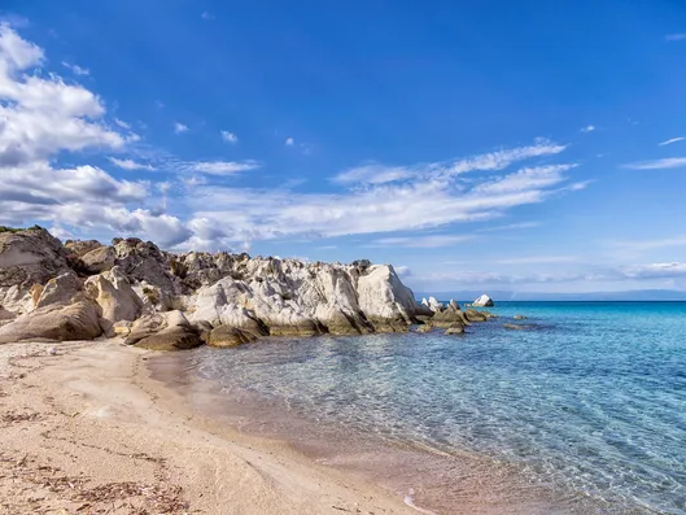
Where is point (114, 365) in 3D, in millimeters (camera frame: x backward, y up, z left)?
(-20643, -4908, 10378)

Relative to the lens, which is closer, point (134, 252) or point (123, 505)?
point (123, 505)

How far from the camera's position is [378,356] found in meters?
27.4

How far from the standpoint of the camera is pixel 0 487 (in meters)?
6.12

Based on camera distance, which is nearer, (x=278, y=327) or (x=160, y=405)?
(x=160, y=405)

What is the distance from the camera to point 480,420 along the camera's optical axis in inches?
523

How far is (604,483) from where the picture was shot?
922 cm

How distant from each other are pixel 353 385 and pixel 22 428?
11556mm

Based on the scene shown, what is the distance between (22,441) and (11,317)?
90.6ft

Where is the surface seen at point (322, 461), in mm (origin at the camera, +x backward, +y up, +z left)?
(-10074, -4469, 459)

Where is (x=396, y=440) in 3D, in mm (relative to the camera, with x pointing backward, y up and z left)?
(-11552, -4583, -1324)

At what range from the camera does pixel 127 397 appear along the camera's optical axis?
46.6 feet

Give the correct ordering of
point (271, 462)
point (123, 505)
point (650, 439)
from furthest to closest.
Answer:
point (650, 439)
point (271, 462)
point (123, 505)

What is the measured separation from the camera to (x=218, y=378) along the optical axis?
64.3 ft

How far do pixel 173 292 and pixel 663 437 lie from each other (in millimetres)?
47272

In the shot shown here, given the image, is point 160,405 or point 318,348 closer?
point 160,405

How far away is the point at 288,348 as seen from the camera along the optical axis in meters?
30.4

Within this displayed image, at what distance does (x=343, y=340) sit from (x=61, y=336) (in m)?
19.2

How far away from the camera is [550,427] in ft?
42.0

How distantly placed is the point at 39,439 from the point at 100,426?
5.24 ft

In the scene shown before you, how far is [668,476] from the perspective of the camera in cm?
960

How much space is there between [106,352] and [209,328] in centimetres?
1055

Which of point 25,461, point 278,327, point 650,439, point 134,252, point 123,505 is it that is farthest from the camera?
point 134,252
